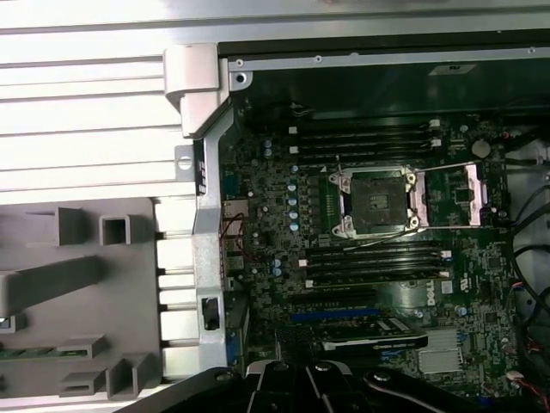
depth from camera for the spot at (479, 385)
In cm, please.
35.9

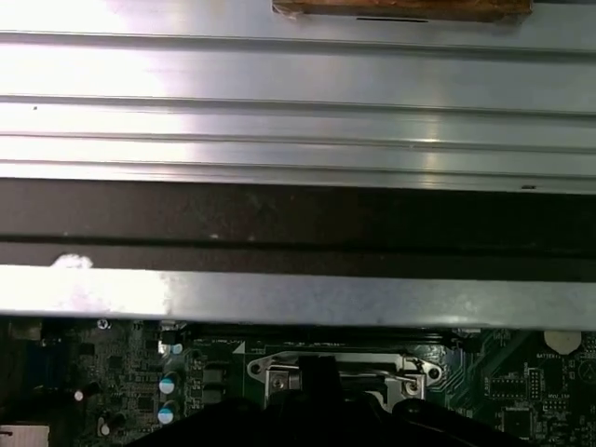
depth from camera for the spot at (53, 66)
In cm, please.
22.6

